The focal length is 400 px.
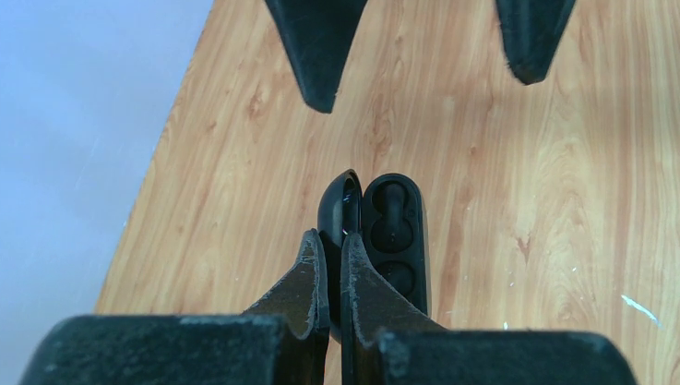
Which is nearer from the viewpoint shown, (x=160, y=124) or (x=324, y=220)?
(x=324, y=220)

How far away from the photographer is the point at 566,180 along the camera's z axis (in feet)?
1.248

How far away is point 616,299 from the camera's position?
0.333 metres

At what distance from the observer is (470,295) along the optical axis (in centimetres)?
37.3

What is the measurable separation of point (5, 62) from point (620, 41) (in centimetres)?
63.5

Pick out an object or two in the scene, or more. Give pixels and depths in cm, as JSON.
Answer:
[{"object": "open black charging case", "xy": [396, 232], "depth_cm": 14.7}]

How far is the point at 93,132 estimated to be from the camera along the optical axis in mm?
495

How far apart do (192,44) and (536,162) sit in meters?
0.528

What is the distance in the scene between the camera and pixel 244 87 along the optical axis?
0.569 metres

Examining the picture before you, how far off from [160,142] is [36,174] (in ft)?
0.557

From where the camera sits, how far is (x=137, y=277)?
0.511 meters

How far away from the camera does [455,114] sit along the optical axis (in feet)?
1.456

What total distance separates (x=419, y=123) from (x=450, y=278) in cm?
17.7

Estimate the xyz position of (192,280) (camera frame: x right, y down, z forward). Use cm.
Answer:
(-17.9, 10.7, 48.3)

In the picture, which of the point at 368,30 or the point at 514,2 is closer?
the point at 514,2

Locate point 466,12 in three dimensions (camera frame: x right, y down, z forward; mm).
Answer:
(155, -221, 487)

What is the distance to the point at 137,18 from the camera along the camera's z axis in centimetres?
53.6

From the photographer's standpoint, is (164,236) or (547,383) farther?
(164,236)
